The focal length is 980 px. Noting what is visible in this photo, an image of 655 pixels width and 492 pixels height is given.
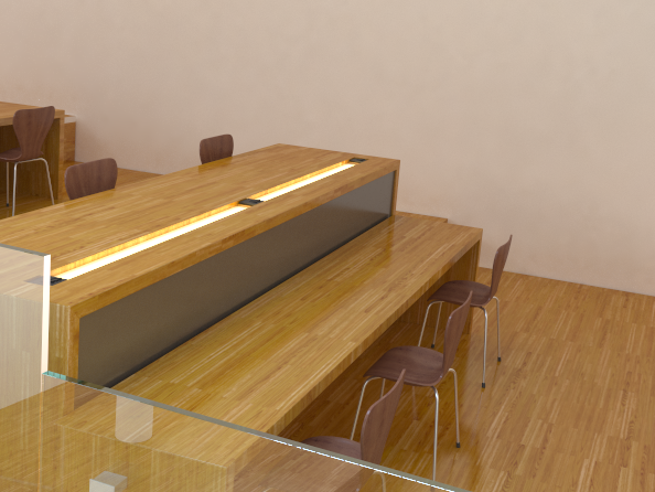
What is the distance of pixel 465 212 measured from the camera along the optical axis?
6.95m

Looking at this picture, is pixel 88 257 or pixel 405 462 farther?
pixel 405 462

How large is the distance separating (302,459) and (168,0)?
5780mm

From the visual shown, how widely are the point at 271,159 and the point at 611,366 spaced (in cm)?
211

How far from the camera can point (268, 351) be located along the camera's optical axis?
10.9ft

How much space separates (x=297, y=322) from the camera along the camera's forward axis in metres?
3.64

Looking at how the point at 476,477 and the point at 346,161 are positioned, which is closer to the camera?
the point at 476,477

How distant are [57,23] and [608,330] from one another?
16.1ft

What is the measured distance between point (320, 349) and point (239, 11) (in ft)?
14.5

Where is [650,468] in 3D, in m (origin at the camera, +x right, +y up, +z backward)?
(1.33, -0.91, -4.08)

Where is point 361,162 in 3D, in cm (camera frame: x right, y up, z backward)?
(19, 46, -536)

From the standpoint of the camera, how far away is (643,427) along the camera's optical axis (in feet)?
14.7

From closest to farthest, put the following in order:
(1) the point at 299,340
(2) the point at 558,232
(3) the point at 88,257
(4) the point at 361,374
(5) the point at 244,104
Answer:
1. (3) the point at 88,257
2. (1) the point at 299,340
3. (4) the point at 361,374
4. (2) the point at 558,232
5. (5) the point at 244,104

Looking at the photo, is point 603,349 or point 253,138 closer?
point 603,349

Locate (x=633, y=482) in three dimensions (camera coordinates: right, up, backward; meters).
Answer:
(1.22, -0.94, -3.94)

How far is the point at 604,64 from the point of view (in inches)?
252

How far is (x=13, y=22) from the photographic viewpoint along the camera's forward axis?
7.96 meters

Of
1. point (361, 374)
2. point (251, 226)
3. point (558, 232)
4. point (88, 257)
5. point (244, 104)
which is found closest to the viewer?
point (88, 257)

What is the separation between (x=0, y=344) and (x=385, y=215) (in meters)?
3.13

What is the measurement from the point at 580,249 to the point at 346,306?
3300mm

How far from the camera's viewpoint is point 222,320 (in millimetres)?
3598

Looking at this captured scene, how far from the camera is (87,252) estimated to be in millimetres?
3193

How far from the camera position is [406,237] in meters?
5.08
